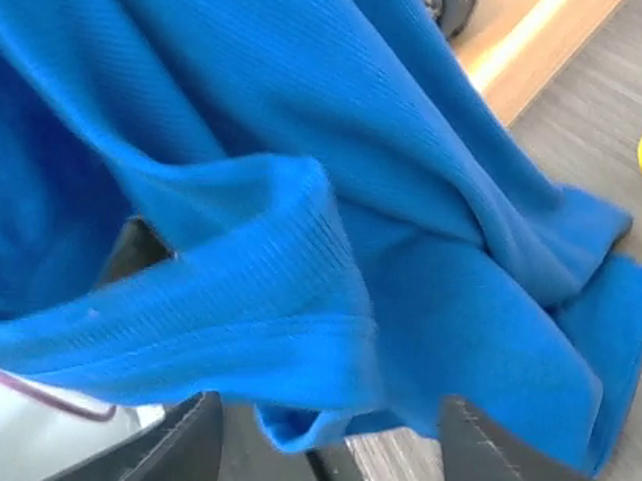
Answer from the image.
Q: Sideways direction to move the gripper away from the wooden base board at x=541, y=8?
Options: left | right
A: left
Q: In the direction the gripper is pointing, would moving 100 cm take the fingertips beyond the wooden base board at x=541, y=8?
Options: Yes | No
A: Yes
